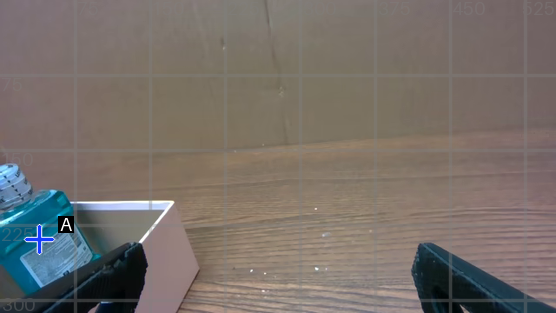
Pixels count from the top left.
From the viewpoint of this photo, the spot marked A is 0.28 metres away.
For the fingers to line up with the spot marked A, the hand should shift 0.23 metres left.
